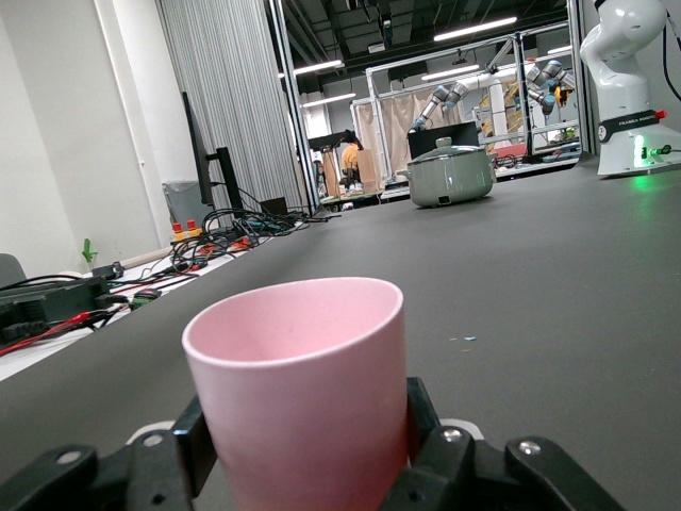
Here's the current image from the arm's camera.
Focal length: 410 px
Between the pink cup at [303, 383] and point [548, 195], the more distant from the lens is point [548, 195].
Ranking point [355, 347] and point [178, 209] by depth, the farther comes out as point [178, 209].
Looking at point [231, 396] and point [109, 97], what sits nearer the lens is point [231, 396].
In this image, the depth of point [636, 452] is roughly 6.0 inches.
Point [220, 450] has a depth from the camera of 4.7 inches.
